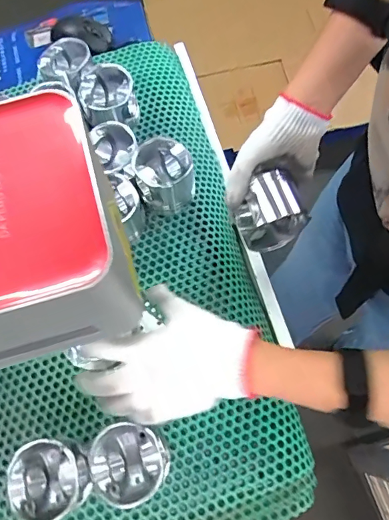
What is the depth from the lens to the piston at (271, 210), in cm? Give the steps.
Edges: (253, 175), (284, 246)
Actual size across the line of sight ≈ 9.0 cm
Size in pixels = sqrt((284 - 253)^2 + (246 - 175)^2) = 77 px
Focal length ≈ 440 px
Depth = focal length * actual size / size in pixels = 440 * 9.0 / 77 = 51.4 cm
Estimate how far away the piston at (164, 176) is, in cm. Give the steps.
Edges: (164, 137), (164, 215)
Actual size across the line of sight ≈ 10.7 cm
Size in pixels = 215 - 137 = 78 px
Depth = focal length * actual size / size in pixels = 440 * 10.7 / 78 = 60.4 cm
